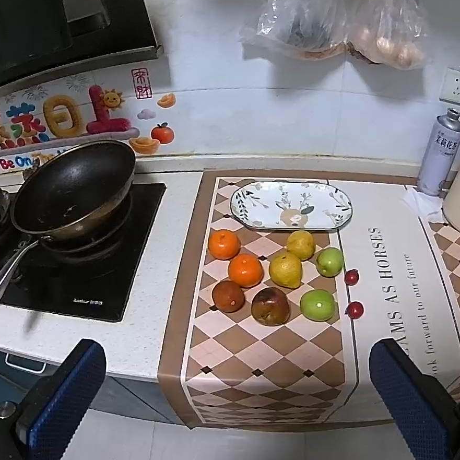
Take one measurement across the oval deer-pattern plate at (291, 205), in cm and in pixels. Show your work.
Real span ≈ 28.6 cm
Edges: (229, 204), (352, 206)
Span in pixels = sqrt((352 - 229)^2 + (206 - 204)^2) = 123 px
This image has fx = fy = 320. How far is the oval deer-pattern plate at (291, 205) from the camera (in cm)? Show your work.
Distance from the camera = focal length * real span / span in pixels = 320 * 28.6 / 123 = 74.4 cm
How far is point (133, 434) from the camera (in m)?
1.082
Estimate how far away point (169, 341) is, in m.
0.537
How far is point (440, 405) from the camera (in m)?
0.069
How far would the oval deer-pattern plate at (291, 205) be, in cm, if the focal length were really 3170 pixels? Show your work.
Distance from the camera = focal length * real span / span in pixels = 3170 * 28.6 / 123 = 737.1 cm
